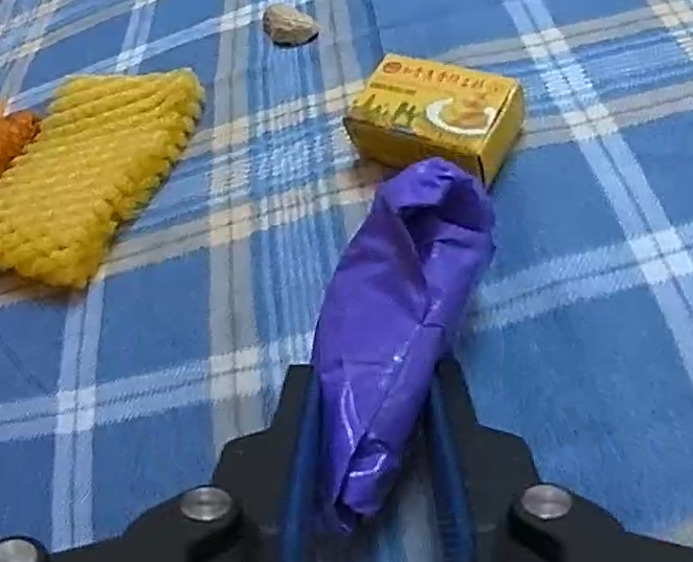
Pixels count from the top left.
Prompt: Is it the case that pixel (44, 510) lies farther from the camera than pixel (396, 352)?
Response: Yes.

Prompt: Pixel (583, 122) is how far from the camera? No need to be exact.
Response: Approx. 165 mm.

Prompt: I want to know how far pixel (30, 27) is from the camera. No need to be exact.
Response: Approx. 291 mm.

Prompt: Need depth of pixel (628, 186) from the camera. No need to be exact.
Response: Approx. 150 mm.

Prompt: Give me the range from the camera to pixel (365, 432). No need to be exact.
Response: Approx. 107 mm.

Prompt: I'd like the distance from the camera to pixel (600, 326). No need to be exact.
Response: Approx. 134 mm.

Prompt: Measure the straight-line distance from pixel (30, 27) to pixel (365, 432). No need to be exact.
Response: Approx. 295 mm.

